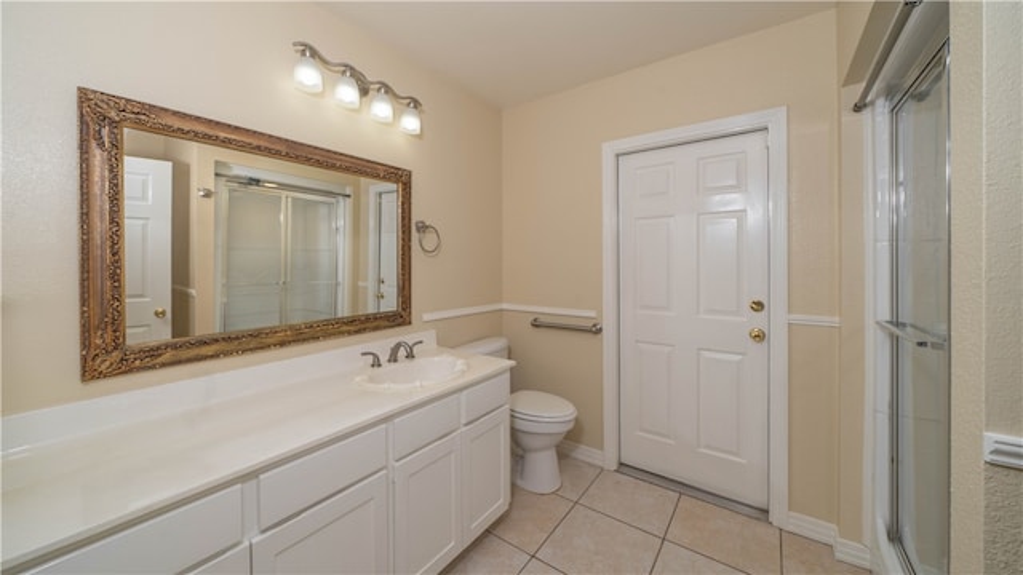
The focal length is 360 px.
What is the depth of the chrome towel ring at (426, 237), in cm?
207.4
